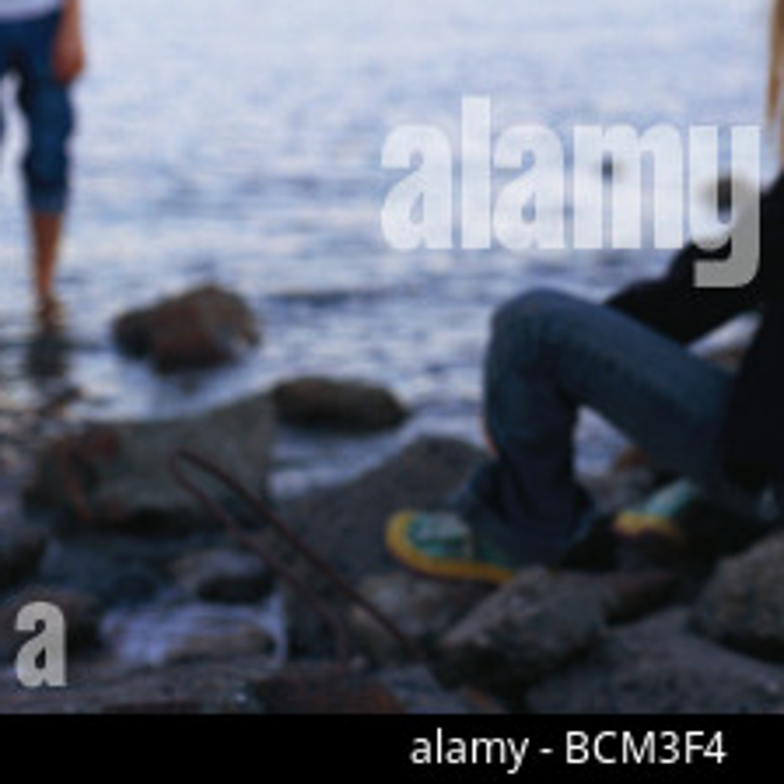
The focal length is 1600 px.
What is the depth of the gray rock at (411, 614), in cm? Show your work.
Edges: (374, 661), (471, 583)
Physical size ~ 29.2 cm
Size in the image = sqrt((471 - 374)**2 + (661 - 583)**2) = 124 px
Depth = focal length * physical size / size in the image = 1600 * 29.2 / 124 = 376.8 cm
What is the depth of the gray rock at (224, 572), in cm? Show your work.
Edges: (173, 576), (275, 576)
Physical size ~ 26.9 cm
Size in the image = 275 - 173 = 102 px
Depth = focal length * physical size / size in the image = 1600 * 26.9 / 102 = 422.0 cm
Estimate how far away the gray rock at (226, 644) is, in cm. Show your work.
Edges: (164, 655), (276, 644)
Physical size ~ 26.8 cm
Size in the image = sqrt((276 - 164)**2 + (655 - 644)**2) = 113 px
Depth = focal length * physical size / size in the image = 1600 * 26.8 / 113 = 379.5 cm
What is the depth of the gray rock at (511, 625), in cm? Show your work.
Edges: (452, 678), (596, 585)
Physical size ~ 36.7 cm
Size in the image = sqrt((596 - 452)**2 + (678 - 585)**2) = 171 px
Depth = focal length * physical size / size in the image = 1600 * 36.7 / 171 = 343.4 cm
